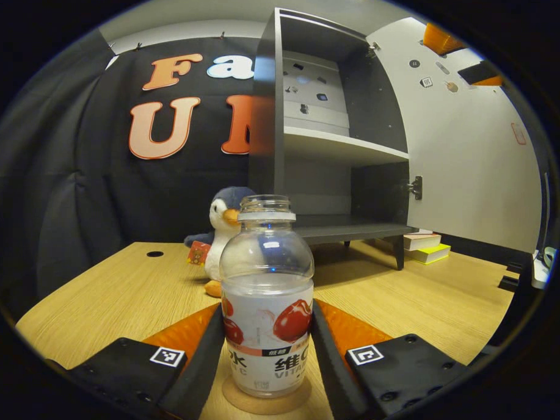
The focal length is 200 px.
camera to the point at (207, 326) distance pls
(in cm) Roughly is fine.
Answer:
~9 cm.
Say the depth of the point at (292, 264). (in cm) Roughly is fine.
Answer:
~11 cm.
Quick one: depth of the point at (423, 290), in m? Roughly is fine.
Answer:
~0.31 m.
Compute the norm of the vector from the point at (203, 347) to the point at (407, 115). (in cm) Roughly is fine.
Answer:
~59 cm.
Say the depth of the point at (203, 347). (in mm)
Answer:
~69 mm.
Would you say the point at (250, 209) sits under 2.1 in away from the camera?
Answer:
No.
